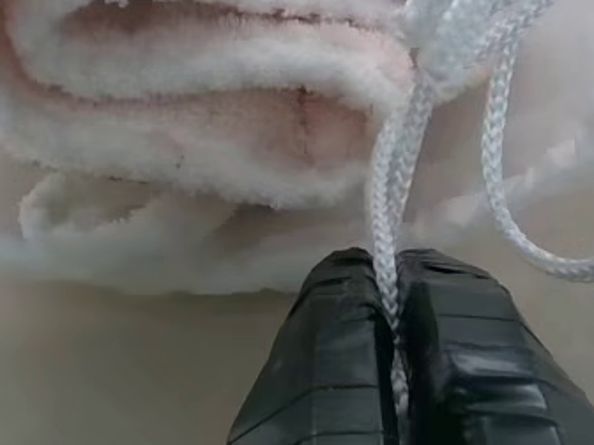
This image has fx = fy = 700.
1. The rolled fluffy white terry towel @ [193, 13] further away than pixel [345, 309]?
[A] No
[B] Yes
[B] Yes
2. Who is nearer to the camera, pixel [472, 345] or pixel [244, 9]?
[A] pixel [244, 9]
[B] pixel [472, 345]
[B] pixel [472, 345]
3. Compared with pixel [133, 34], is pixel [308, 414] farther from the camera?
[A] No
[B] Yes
[A] No
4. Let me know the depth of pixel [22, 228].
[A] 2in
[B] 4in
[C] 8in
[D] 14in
[B] 4in
